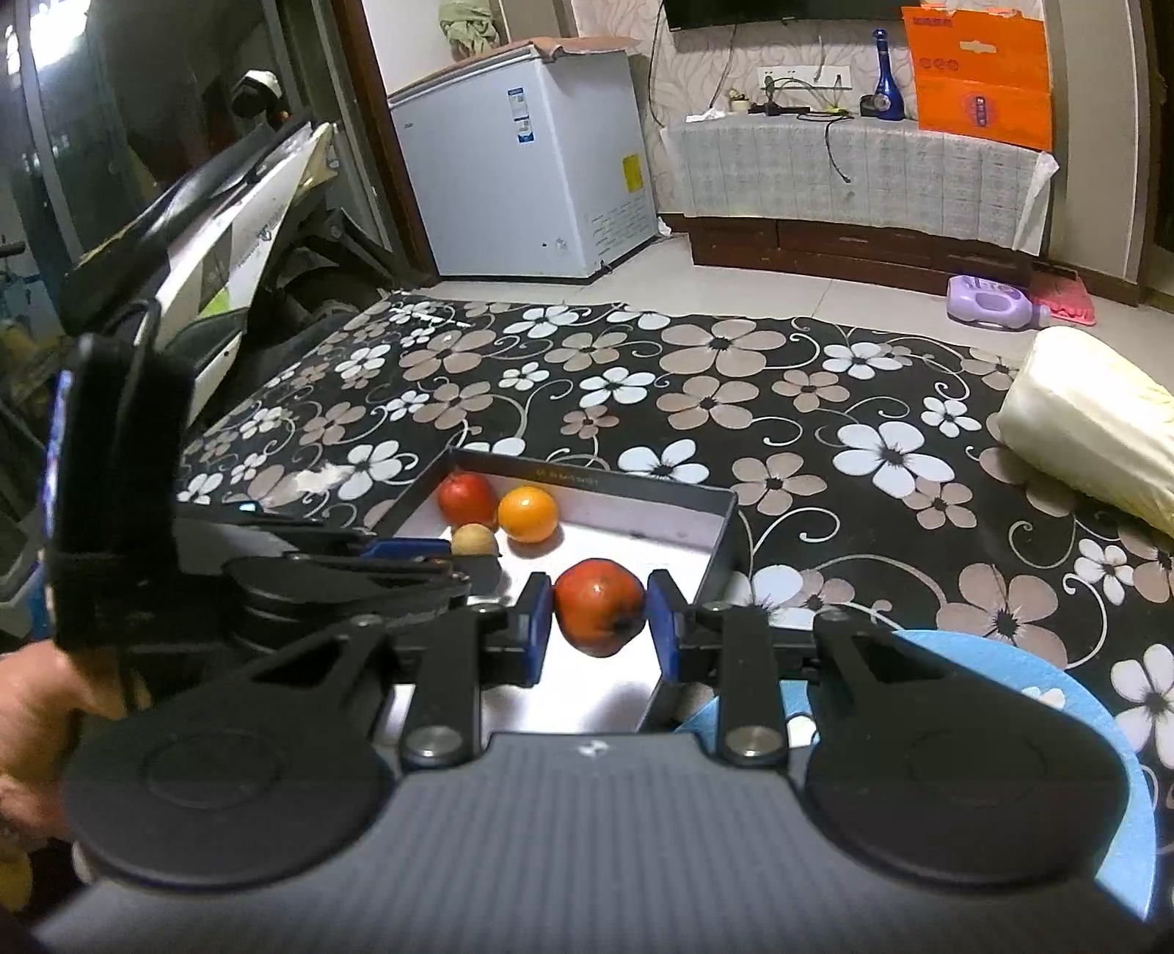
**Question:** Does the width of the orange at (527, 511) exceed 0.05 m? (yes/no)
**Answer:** No

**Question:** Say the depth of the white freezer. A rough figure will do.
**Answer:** 1.65 m

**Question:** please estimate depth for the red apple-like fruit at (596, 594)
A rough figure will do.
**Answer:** 0.13 m

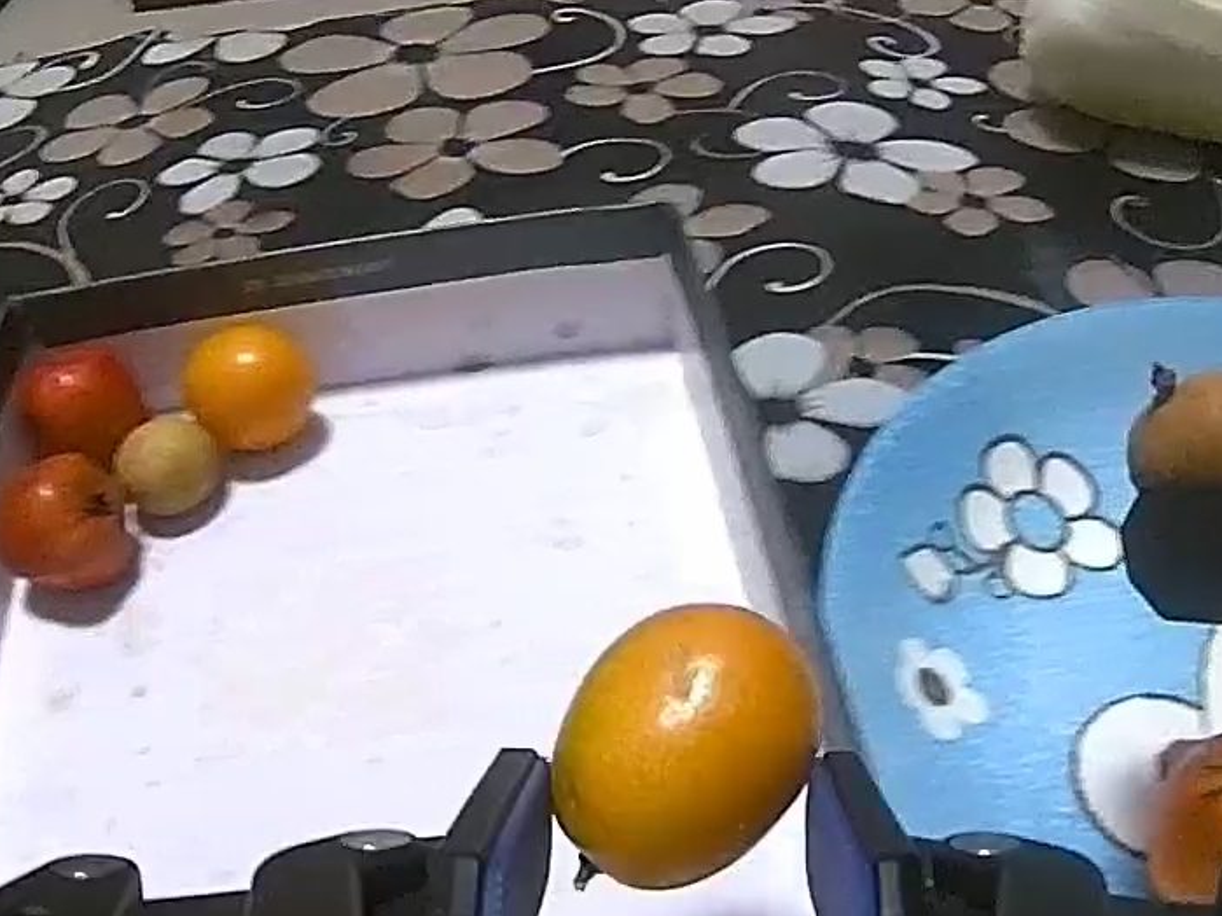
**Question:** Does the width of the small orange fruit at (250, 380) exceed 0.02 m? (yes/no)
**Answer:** Yes

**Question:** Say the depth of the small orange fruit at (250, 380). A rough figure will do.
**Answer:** 0.29 m

